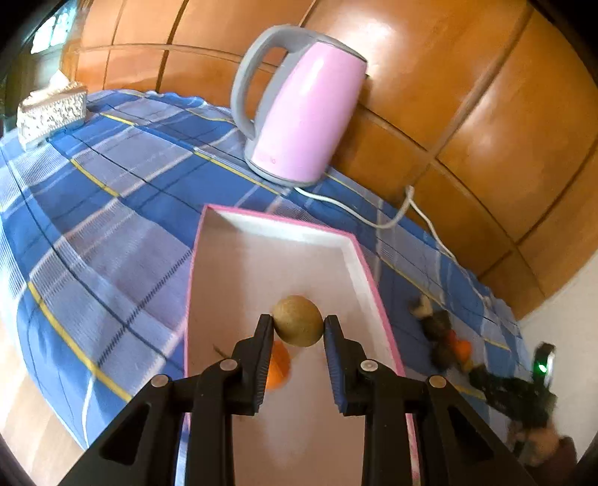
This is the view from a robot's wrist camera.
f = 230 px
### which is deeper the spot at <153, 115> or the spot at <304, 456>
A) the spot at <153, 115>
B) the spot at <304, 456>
A

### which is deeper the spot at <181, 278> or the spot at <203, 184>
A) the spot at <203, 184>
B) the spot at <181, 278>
A

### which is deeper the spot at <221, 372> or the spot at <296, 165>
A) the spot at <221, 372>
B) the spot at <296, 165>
B

